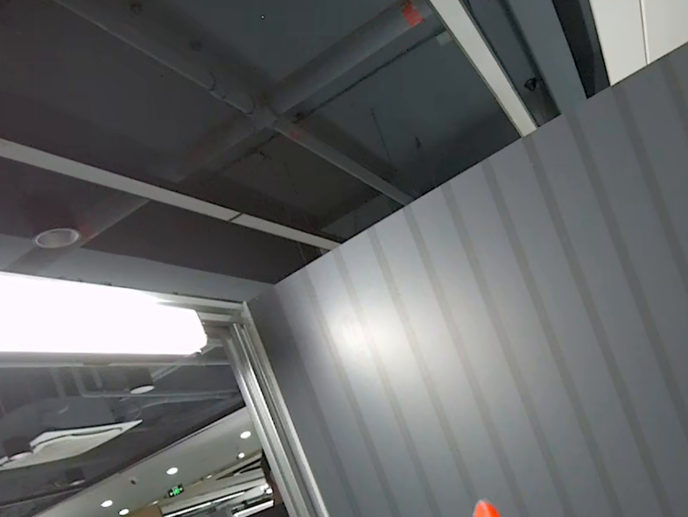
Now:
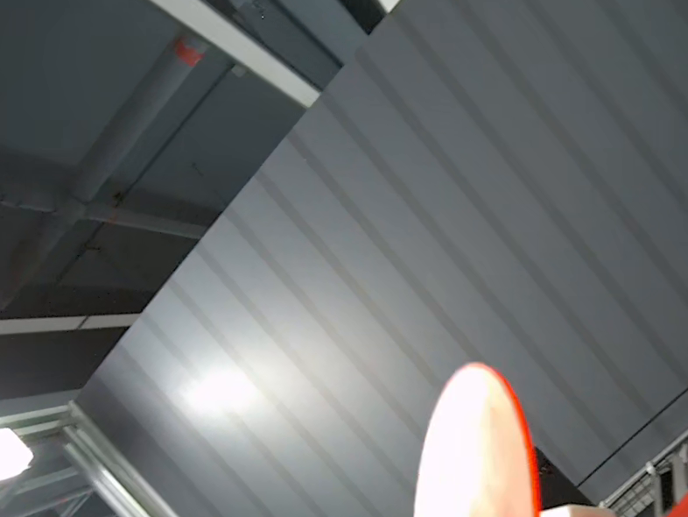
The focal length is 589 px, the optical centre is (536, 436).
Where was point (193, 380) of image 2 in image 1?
[356, 322]
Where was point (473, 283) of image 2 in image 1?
[647, 332]
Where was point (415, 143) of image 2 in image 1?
[639, 184]
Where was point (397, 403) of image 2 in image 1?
[535, 414]
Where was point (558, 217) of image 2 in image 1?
out of view
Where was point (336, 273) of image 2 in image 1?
[522, 276]
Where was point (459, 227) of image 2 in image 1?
[653, 276]
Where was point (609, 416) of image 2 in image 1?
out of view
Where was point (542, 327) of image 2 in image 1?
out of view
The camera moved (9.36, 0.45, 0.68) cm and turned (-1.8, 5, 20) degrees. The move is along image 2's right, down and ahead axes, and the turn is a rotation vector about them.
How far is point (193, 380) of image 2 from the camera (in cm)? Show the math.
Same point in image 1: (356, 322)
Lens distortion: small, but non-square pixels can throw off triangulation
Depth: about 74.4 cm
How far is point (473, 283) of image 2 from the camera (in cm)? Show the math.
Same point in image 1: (647, 332)
Lens distortion: small, but non-square pixels can throw off triangulation
Depth: about 69.1 cm
